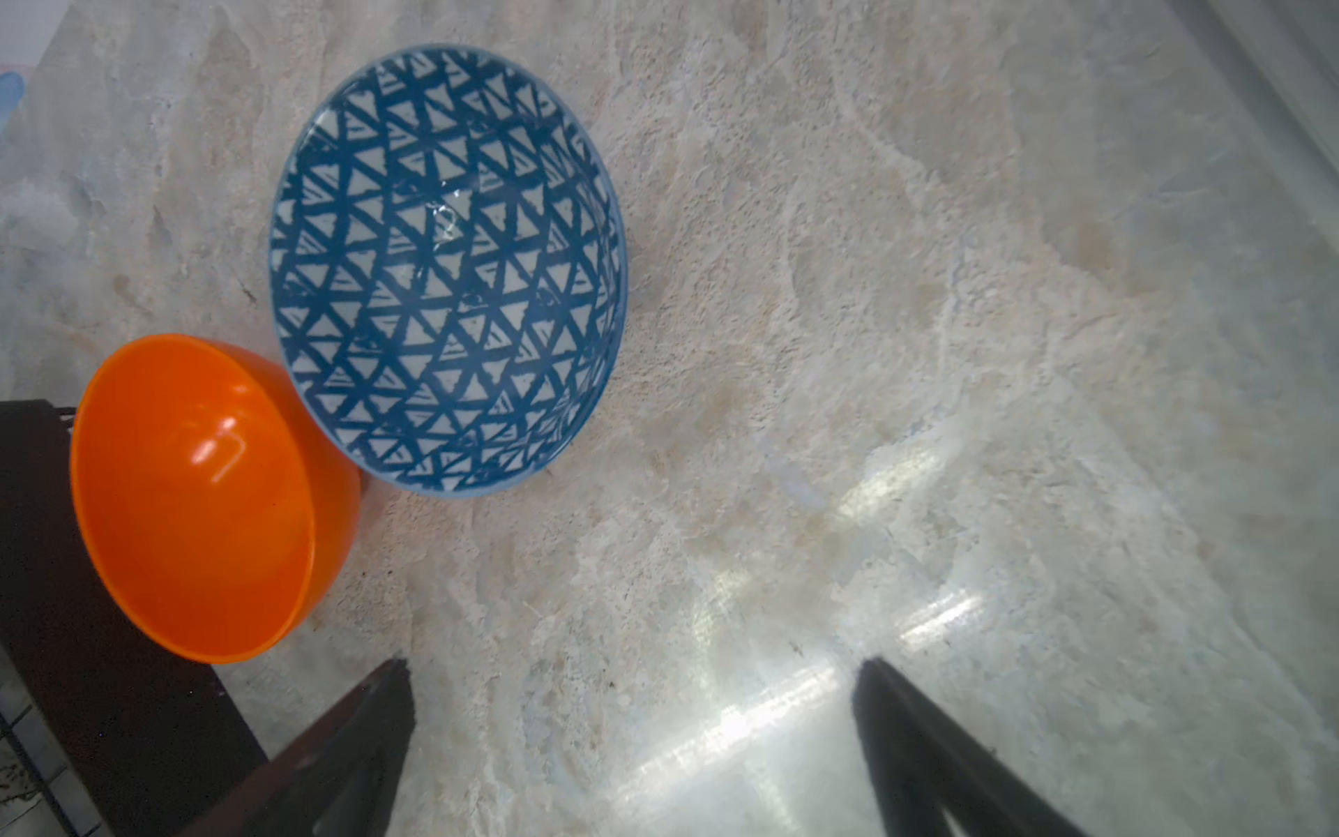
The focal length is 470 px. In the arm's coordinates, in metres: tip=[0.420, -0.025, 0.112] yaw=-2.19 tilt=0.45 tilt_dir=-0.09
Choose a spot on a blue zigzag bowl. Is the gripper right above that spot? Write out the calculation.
Blue zigzag bowl: at (448, 254)
Spot straight below the gripper: (685, 536)
Offset right in the picture: about -0.090 m
Offset up in the picture: about 0.104 m
Picture right, in the arm's axes = (cos(yaw), sin(yaw)) = (cos(-2.19), sin(-2.19)) = (-0.580, -0.814)
Picture up, in the arm's axes = (-sin(yaw), cos(yaw)) = (0.814, -0.580)
Move = offset right * picture right + offset up * picture up = -0.090 * (-0.580, -0.814) + 0.104 * (0.814, -0.580) = (0.137, 0.013) m
New position = tip + move = (0.420, -0.025) + (0.137, 0.013) = (0.557, -0.012) m
Distance to move = sqrt(0.137^2 + 0.013^2) = 0.138 m
Lined up (within 0.02 m)? 0.138 >= 0.02, so no
